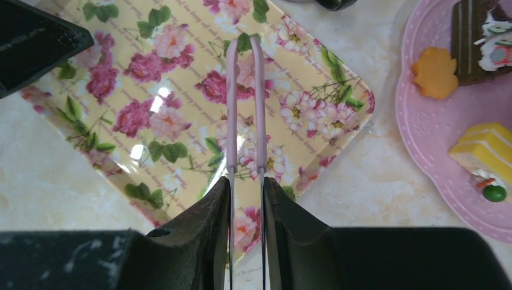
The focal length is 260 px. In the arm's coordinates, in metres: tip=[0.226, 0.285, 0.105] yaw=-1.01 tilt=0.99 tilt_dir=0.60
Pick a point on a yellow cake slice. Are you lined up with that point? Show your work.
Yellow cake slice: pixel (480, 151)
Going straight down, the gripper lands at: (256, 180)
Gap right in the picture ≈ 0.174 m
Gap up in the picture ≈ 0.023 m
Picture right, in the arm's axes = (cos(yaw), sin(yaw)) = (cos(-1.01), sin(-1.01)) = (0.532, -0.847)
Picture up, in the arm's axes = (-sin(yaw), cos(yaw)) = (0.847, 0.532)
Move = gap right × picture right + gap up × picture up = 0.174 × (0.532, -0.847) + 0.023 × (0.847, 0.532) = (0.112, -0.135) m
Target = tip + move = (0.226, 0.285) + (0.112, -0.135) = (0.338, 0.150) m
Length of the move = √(0.112² + (-0.135)²) = 0.175 m
Lined up (within 0.02 m)? 0.175 ≥ 0.02, so no
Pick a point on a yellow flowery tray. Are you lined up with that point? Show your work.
Yellow flowery tray: pixel (130, 99)
Going straight down, the gripper lands at: (256, 180)
Gap right in the picture ≈ -0.118 m
Gap up in the picture ≈ 0.075 m
Picture right, in the arm's axes = (cos(yaw), sin(yaw)) = (cos(-1.01), sin(-1.01)) = (0.532, -0.847)
Picture up, in the arm's axes = (-sin(yaw), cos(yaw)) = (0.847, 0.532)
Move = gap right × picture right + gap up × picture up = -0.118 × (0.532, -0.847) + 0.075 × (0.847, 0.532) = (0.001, 0.140) m
Target = tip + move = (0.226, 0.285) + (0.001, 0.140) = (0.227, 0.425) m
Length of the move = √(0.001² + 0.140²) = 0.140 m
Lined up (within 0.02 m)? 0.140 ≥ 0.02, so no
